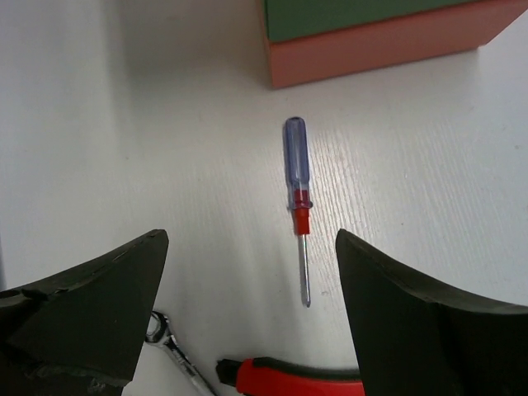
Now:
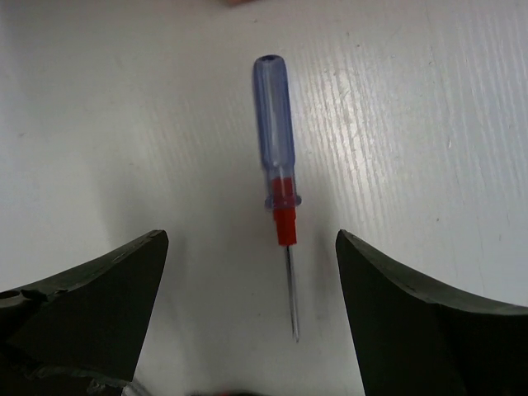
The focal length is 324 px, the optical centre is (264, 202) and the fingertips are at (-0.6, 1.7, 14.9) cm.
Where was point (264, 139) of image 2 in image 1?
[290, 164]
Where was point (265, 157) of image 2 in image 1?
[290, 176]
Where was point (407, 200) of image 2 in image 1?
[381, 210]
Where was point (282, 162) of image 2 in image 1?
[302, 179]
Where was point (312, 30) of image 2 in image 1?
[320, 106]
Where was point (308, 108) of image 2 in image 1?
[317, 150]
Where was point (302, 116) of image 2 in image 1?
[313, 154]
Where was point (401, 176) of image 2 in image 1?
[377, 194]
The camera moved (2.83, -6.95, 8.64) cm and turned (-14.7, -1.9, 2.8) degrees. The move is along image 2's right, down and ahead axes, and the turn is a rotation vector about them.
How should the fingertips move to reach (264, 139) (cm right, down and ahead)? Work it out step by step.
In image 1: (290, 164)
Lens distortion: small
Without the rotation = (290, 164) rotated by (14.7, 1.9, -2.8) degrees = (299, 73)
Parallax in y = 73 - 139 = -66 px
Pixels from centre = 73 - 202 = -129 px
Depth = (focal length * move down - pixels from centre * move ahead) / parallax = (324 * (-6.95) - (-129) * 8.64) / (-66) = (-2251.8 - (-1114.56)) / (-66) = -1137.24 / (-66) = 17.2 cm
Right of the camera = (x - centre x) * depth / focal length = (264 - 264) * 17.2 / 324 = 0.0 cm
Down from the camera = (y - centre y) * depth / focal length = (139 - 202) * 17.2 / 324 = -3.3 cm
Offset = (right, down, depth) - fingertips = (0.0, -3.3, 17.2) - (-0.6, 1.7, 14.9) = (0.6, -5.0, 2.3) cm
Between the fingers? no
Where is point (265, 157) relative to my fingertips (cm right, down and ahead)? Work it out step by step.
In image 1: (290, 176)
Lens distortion: small
Without the rotation = (290, 176) rotated by (14.7, 1.9, -2.8) degrees = (299, 87)
Parallax in y = 87 - 157 = -70 px
Pixels from centre = 87 - 202 = -115 px
Depth = (focal length * move down - pixels from centre * move ahead) / parallax = (324 * (-6.95) - (-115) * 8.64) / (-70) = (-2251.8 - (-993.6)) / (-70) = -1258.2 / (-70) = 18.0 cm
Right of the camera = (x - centre x) * depth / focal length = (265 - 264) * 18.0 / 324 = 0.1 cm
Down from the camera = (y - centre y) * depth / focal length = (157 - 202) * 18.0 / 324 = -2.5 cm
Offset = (right, down, depth) - fingertips = (0.1, -2.5, 18.0) - (-0.6, 1.7, 14.9) = (0.7, -4.2, 3.1) cm
Between the fingers? no
